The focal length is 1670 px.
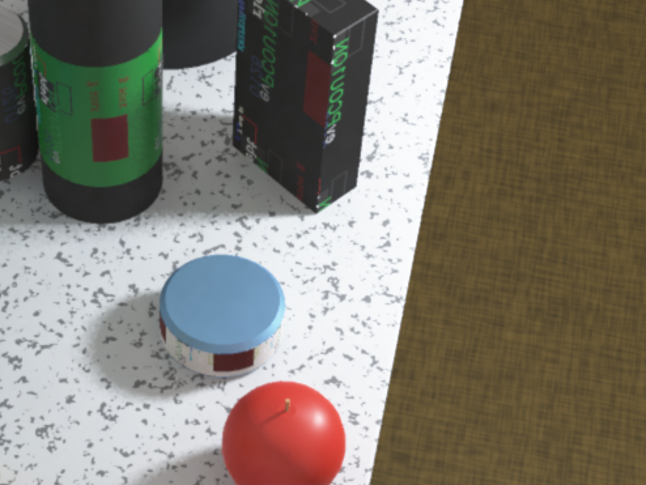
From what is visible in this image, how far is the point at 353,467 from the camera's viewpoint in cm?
108.1

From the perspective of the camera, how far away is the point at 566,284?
234.3 centimetres

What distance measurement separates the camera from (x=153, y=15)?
1082 mm

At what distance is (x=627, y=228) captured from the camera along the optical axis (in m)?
2.42

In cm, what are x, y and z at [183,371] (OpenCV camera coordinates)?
(-9.4, 8.7, 112.1)

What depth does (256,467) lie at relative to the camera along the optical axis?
39.87 inches

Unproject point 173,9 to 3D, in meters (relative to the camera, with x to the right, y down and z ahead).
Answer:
(-0.113, -0.176, 1.260)

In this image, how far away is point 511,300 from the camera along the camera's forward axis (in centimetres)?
231.7

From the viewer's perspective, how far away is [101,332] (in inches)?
44.78

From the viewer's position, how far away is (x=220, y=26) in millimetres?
1292

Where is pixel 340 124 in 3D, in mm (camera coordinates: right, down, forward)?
(12, -82, 1165)

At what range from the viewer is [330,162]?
1187 millimetres
